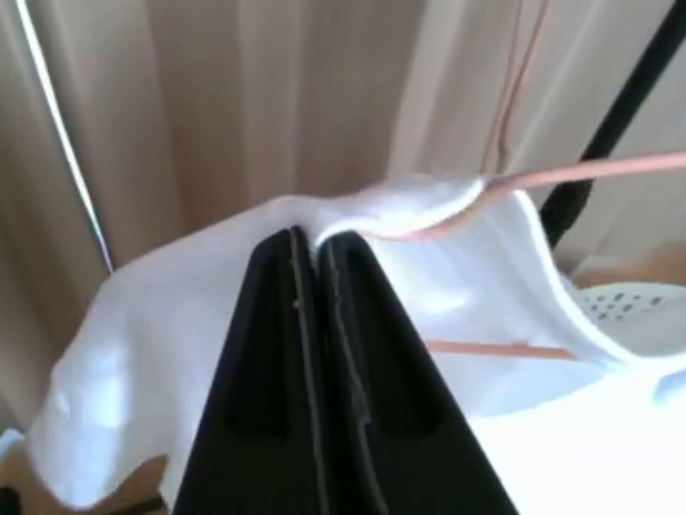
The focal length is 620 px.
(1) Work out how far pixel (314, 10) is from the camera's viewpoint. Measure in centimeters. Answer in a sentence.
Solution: From where the picture was taken, pixel (314, 10) is about 63.0 centimeters away.
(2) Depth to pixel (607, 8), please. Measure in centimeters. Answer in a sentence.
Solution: Pixel (607, 8) is at a depth of 81.3 centimeters.
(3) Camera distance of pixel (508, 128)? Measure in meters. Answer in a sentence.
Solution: The distance between the lens and pixel (508, 128) is 0.918 meters.
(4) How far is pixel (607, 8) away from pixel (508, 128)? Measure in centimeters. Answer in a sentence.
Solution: Going straight from pixel (607, 8) to pixel (508, 128) covers 18.6 centimeters.
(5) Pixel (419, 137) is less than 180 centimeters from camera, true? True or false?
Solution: True.
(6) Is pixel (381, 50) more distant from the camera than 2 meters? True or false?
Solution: False.
